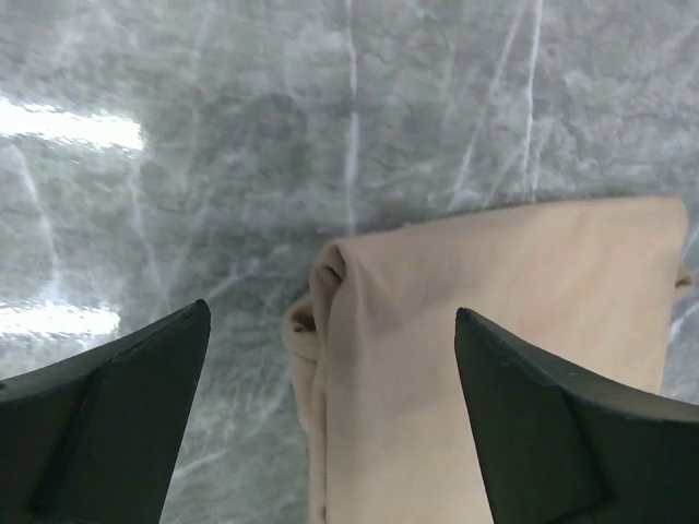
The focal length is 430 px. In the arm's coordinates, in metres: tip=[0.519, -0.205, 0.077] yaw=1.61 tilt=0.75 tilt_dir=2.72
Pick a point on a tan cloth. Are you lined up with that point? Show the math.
Tan cloth: pixel (583, 278)
Spot straight below the gripper: (309, 296)
Gap right in the picture: about 0.159 m
Gap up in the picture: about -0.009 m (measured parallel to the ground, though from here the point appears above the landing spot)
Picture right, in the arm's axes = (cos(yaw), sin(yaw)) = (cos(1.61), sin(1.61)) = (-0.039, 0.999)
Picture up, in the arm's axes = (-sin(yaw), cos(yaw)) = (-0.999, -0.039)
Move = gap right * picture right + gap up * picture up = 0.159 * (-0.039, 0.999) + (-0.009) * (-0.999, -0.039) = (0.003, 0.159) m
Goal = tip + move = (0.519, -0.205) + (0.003, 0.159) = (0.522, -0.046) m
Length of the move = sqrt(0.003^2 + 0.159^2) = 0.159 m
Lined up (within 0.02 m)? 0.159 >= 0.02, so no
